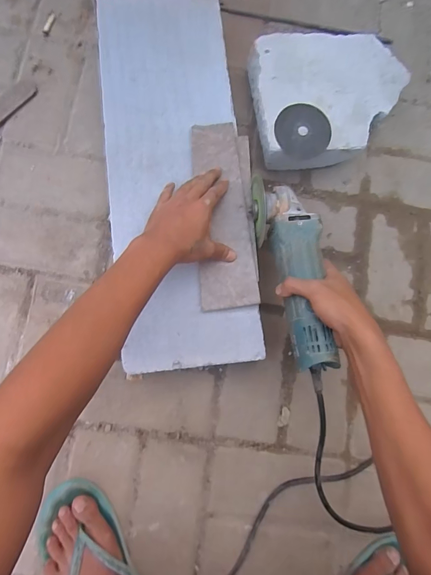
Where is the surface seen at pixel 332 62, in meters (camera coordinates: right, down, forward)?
(0.182, -0.350, 0.539)

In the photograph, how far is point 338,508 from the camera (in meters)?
0.530

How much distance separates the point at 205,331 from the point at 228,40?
1.747ft

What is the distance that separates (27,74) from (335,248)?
0.597 metres

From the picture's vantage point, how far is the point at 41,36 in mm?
595

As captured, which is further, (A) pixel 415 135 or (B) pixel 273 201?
(A) pixel 415 135

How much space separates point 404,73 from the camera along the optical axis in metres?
0.550

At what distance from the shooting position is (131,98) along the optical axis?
0.522m

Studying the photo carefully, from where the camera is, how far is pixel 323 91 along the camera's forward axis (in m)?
0.539

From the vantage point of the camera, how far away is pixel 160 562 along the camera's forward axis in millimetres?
499

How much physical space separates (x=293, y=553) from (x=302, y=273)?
0.421 meters

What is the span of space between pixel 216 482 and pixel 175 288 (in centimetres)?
30.0

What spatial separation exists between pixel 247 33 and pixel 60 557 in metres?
0.887

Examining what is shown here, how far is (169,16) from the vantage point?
1.771 ft

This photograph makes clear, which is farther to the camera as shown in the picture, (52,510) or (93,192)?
(93,192)

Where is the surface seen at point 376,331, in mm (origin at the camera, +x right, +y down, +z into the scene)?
(174, 48, 375)

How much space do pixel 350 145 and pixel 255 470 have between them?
519 millimetres

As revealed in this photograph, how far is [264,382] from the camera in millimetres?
546

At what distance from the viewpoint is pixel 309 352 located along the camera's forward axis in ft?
1.367

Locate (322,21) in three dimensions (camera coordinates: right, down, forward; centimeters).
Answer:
(19.3, -48.1, 62.6)

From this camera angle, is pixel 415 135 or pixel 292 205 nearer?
pixel 292 205

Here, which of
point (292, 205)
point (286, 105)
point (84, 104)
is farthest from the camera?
point (84, 104)

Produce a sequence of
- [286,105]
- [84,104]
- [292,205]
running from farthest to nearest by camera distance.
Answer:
[84,104]
[286,105]
[292,205]
